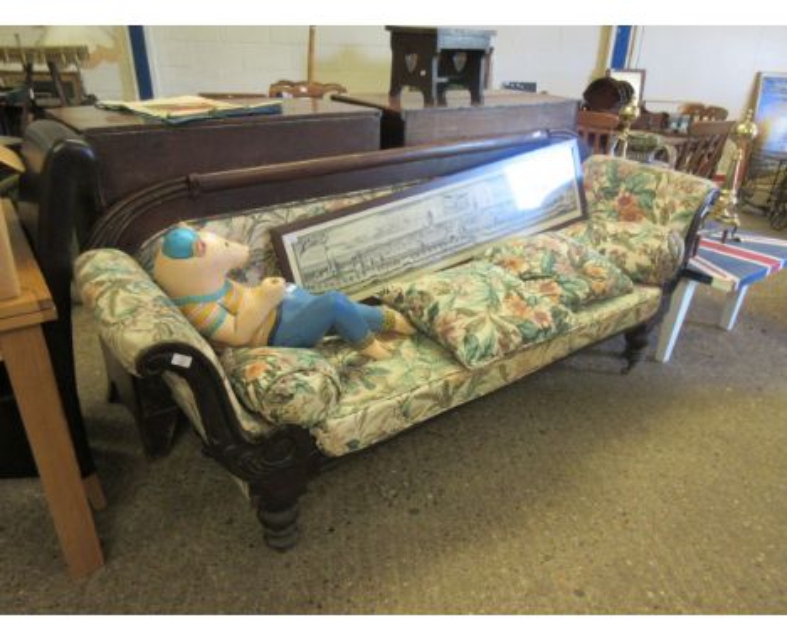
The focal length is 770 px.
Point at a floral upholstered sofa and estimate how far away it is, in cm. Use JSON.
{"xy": [427, 363], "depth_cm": 240.6}
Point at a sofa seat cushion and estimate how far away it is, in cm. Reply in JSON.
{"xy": [449, 380], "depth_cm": 235.5}
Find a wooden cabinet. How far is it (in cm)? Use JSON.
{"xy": [216, 142], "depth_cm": 240.2}
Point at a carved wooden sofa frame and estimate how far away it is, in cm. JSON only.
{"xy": [236, 192], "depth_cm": 245.6}
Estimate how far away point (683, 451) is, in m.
2.750
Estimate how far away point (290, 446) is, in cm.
210.4
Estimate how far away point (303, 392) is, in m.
2.034
